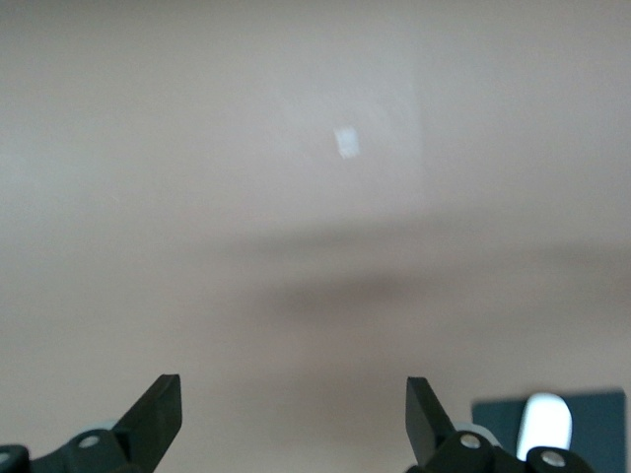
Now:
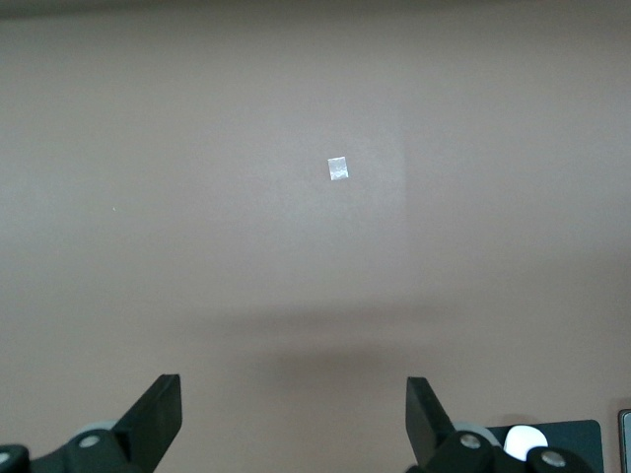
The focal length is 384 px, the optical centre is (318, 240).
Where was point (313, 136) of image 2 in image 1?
[318, 109]
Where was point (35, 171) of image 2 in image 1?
[32, 166]
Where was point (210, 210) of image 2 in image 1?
[215, 196]
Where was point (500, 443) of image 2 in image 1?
[522, 414]
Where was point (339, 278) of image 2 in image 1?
[355, 260]
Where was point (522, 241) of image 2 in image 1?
[552, 213]
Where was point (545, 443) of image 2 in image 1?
[569, 414]
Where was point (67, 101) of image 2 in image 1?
[51, 87]
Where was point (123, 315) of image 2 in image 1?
[141, 306]
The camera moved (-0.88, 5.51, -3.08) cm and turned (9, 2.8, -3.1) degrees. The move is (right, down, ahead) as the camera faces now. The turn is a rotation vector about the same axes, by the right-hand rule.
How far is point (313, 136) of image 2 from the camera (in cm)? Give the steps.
Same point in image 1: (318, 109)
Lens distortion: small
Without the rotation = (318, 109) rotated by (-9, -2.8, 3.1) degrees = (305, 173)
Disparity in y = 173 - 136 = 37 px
Pixels from centre = 173 - 240 = -67 px
Depth = (focal length × move down - pixels from centre × move ahead) / disparity = (384 × 5.51 - (-67) × (-3.08)) / 37 = (2115.84 - 206.36) / 37 = 1909.48 / 37 = 51.6 cm
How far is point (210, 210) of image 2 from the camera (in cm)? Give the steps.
Same point in image 1: (215, 196)
Lens distortion: small
Without the rotation = (215, 196) rotated by (-9, -2.8, 3.1) degrees = (196, 250)
Disparity in y = 250 - 210 = 40 px
Pixels from centre = 250 - 240 = 10 px
Depth = (focal length × move down - pixels from centre × move ahead) / disparity = (384 × 5.51 - 10 × (-3.08)) / 40 = (2115.84 - (-30.8)) / 40 = 2146.64 / 40 = 53.7 cm
